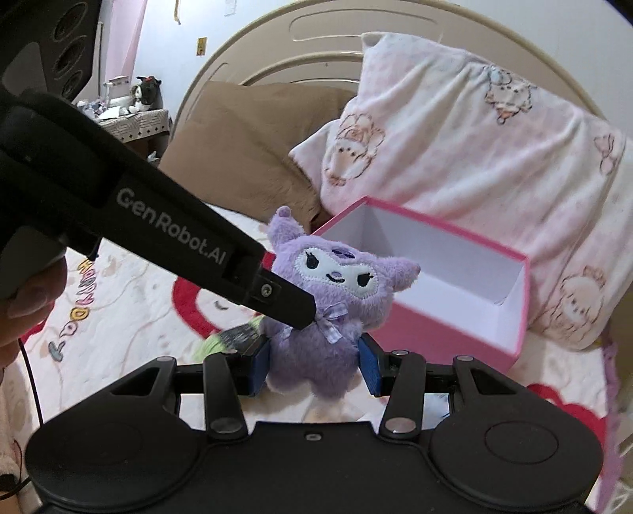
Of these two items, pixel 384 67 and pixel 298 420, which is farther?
pixel 384 67

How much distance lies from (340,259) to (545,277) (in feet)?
1.33

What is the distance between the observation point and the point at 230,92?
27.89 inches

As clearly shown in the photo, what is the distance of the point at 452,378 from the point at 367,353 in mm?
41

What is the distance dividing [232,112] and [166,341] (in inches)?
23.14

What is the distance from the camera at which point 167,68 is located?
1094mm

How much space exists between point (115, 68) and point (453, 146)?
86.02 inches

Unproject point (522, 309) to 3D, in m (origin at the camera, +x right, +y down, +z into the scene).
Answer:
(0.255, 0.042, 0.292)

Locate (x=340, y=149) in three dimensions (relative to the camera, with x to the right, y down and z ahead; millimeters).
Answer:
(50, -225, 494)

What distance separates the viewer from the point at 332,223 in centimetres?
41.8

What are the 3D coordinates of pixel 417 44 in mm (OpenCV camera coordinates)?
(186, -411, 381)

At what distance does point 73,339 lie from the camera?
324mm

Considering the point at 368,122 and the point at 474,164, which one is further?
the point at 368,122

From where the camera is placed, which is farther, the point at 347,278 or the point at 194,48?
the point at 194,48

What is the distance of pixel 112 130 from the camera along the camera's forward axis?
3.426 feet

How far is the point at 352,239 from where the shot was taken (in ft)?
1.63

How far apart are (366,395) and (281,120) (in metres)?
0.56

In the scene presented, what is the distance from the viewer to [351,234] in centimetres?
48.9

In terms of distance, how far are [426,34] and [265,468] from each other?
0.69m

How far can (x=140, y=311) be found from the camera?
398 mm

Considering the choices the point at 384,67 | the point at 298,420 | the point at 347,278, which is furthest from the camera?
the point at 384,67

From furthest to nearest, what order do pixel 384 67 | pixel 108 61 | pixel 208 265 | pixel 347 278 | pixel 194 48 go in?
1. pixel 108 61
2. pixel 194 48
3. pixel 384 67
4. pixel 347 278
5. pixel 208 265

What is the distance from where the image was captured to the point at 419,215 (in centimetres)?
43.9
